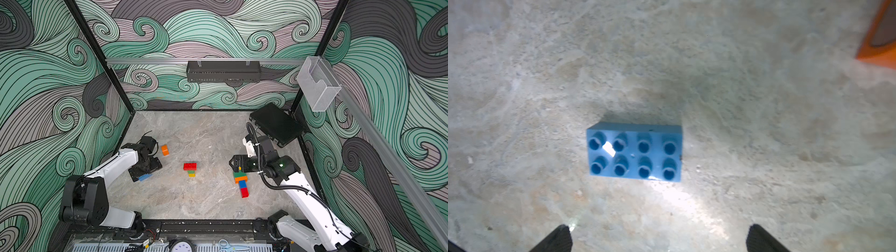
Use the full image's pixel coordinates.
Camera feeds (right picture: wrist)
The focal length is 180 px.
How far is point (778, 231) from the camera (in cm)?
14.3
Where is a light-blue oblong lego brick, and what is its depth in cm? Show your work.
Position in the image: (635, 151)
Opposite edges: (587, 150), (681, 153)
Span in pixels = sqrt((681 - 587)**2 + (153 - 150)**2) = 94 px
Real span ~ 6.2 cm
Depth = focal length * real span / span in pixels = 180 * 6.2 / 94 = 11.9 cm
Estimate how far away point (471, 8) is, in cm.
13.0
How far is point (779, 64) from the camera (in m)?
0.115
